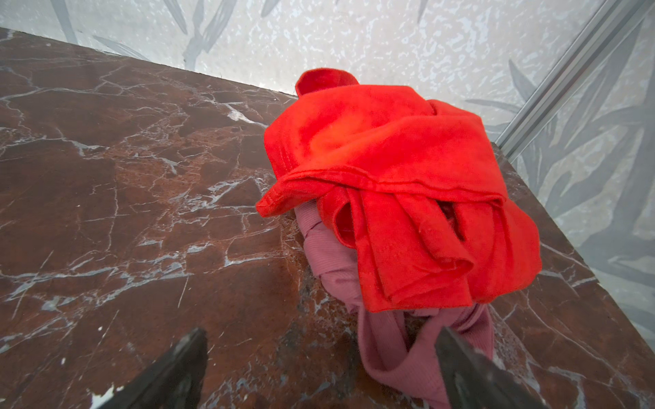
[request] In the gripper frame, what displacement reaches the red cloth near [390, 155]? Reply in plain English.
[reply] Using the gripper's own axes, the move from the fingertips to the red cloth near [390, 155] is 4.8 cm to the right, 4.8 cm up and 8.6 cm forward.
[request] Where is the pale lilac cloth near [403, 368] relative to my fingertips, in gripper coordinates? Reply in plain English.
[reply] Measured from the fingertips in the tool frame, the pale lilac cloth near [403, 368] lies 4.9 cm to the right, 4.6 cm down and 1.5 cm forward.
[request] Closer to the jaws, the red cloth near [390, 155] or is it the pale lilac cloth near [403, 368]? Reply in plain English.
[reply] Checking the red cloth near [390, 155] against the pale lilac cloth near [403, 368], the one nearer my gripper is the pale lilac cloth.
